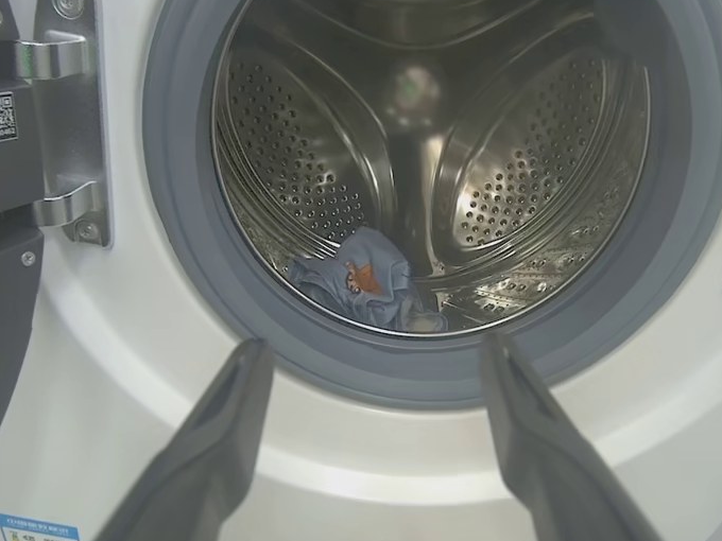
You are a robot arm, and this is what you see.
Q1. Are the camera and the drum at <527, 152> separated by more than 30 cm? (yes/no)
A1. yes

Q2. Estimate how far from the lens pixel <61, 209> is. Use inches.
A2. 11.0 in

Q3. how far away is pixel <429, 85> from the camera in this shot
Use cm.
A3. 60.3 cm

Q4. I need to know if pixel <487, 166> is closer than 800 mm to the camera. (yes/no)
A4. yes

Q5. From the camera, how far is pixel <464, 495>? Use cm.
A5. 39.0 cm

